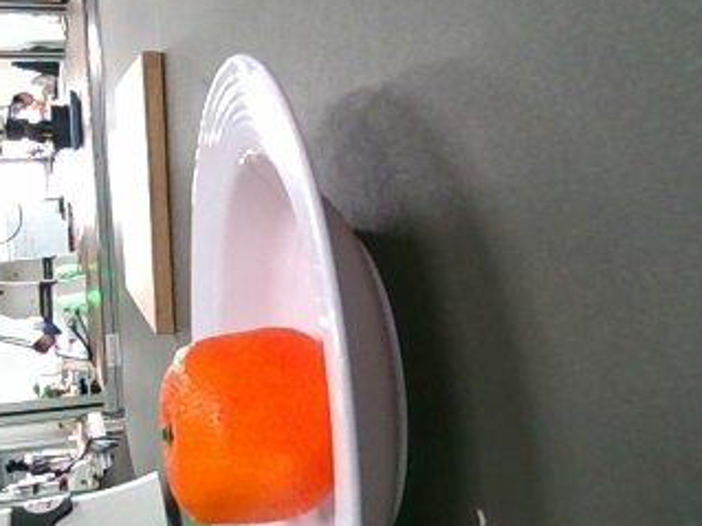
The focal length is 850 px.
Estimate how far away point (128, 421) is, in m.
1.28
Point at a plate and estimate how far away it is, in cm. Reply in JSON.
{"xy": [278, 258], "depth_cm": 31.4}
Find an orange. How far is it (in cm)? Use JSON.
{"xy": [247, 436], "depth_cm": 26.2}
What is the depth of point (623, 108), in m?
0.14
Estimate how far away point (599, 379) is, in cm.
15.5
